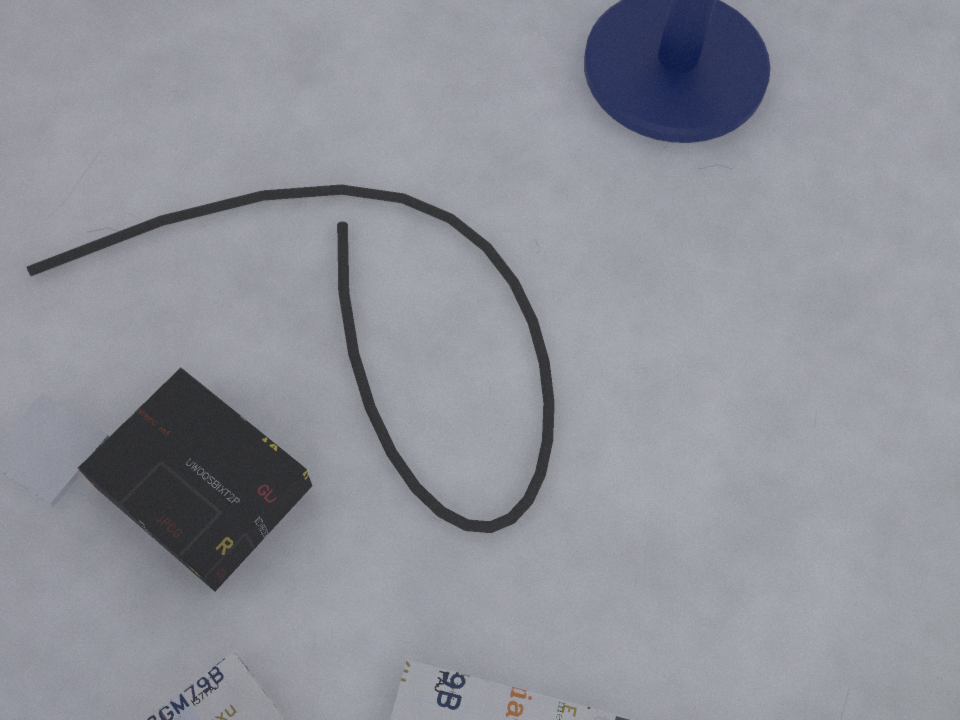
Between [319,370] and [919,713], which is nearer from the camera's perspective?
[919,713]

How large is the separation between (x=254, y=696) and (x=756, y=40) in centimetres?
51.5

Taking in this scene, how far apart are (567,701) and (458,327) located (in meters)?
0.223

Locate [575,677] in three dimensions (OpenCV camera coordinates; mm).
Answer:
(49, 163, 575)

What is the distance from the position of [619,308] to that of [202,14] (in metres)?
0.351

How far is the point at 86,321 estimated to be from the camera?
657 millimetres

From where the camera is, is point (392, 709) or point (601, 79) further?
point (601, 79)

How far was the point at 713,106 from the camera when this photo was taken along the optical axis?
2.349ft

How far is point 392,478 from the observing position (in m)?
0.619

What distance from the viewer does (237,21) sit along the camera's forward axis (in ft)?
2.479

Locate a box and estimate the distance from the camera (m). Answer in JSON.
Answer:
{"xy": [197, 477], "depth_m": 0.586}

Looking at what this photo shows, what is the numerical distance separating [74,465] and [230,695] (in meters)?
0.163

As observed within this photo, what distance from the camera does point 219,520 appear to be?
0.576 m

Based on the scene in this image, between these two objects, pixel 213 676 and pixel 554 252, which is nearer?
pixel 213 676

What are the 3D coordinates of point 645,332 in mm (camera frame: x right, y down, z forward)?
(98, -16, 661)

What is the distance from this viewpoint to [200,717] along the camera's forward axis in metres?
0.534

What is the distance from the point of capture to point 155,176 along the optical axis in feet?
2.300

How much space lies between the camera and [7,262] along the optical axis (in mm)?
673
